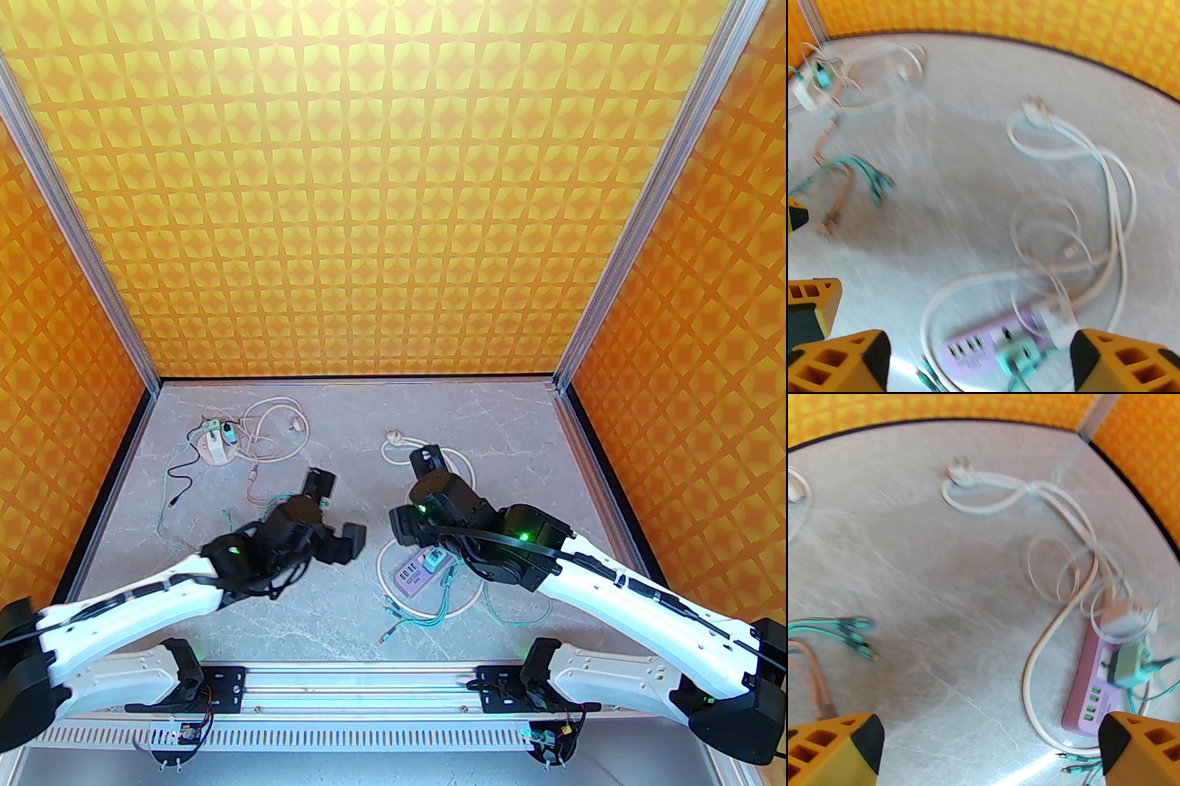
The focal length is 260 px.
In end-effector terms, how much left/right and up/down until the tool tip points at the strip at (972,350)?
Left by 0.5 centimeters, down by 16.6 centimeters.
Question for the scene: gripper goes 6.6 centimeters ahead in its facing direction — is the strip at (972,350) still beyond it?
Yes.
